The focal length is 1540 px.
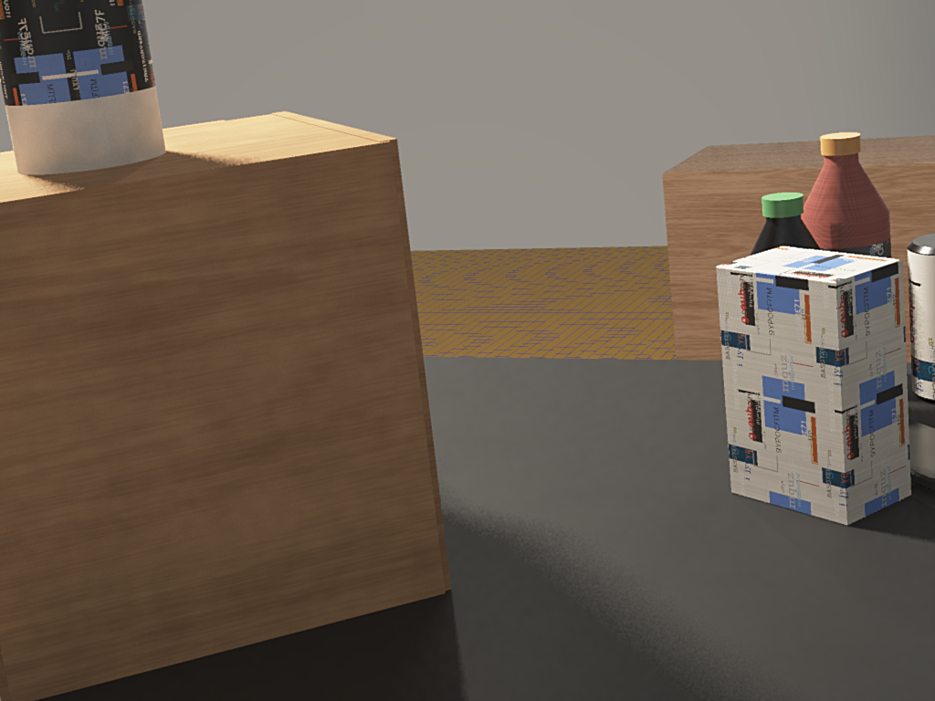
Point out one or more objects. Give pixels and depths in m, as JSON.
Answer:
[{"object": "box", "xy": [815, 381], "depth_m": 0.955}]

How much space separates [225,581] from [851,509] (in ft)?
1.28

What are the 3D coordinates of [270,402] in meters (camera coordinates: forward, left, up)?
(0.867, 0.111, -0.030)

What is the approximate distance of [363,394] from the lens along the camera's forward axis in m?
0.89

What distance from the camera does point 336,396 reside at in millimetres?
881

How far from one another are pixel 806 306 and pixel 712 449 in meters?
0.21

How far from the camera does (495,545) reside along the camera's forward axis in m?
1.00

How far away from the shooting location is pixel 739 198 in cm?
352.7

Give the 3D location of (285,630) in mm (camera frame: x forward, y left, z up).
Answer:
(899, 106, -163)

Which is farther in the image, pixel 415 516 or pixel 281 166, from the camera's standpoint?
pixel 415 516

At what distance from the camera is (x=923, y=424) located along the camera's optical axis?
1106mm

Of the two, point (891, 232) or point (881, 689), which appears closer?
point (881, 689)

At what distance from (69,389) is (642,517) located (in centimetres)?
39.0

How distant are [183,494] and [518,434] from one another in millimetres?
406

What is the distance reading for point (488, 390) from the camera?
4.392 ft

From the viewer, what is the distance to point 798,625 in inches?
33.05

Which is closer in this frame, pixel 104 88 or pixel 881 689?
pixel 881 689

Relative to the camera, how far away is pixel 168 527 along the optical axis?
2.821 ft
